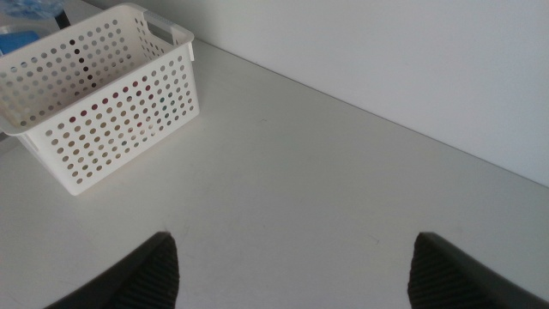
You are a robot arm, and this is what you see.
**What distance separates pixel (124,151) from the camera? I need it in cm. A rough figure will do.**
58 cm

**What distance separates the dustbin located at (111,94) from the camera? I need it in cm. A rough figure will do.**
50 cm

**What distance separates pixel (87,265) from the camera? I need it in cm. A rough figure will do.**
50 cm

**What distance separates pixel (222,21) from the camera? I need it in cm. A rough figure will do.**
76 cm

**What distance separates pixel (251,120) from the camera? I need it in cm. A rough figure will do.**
67 cm

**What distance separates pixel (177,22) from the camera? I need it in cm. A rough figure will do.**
86 cm

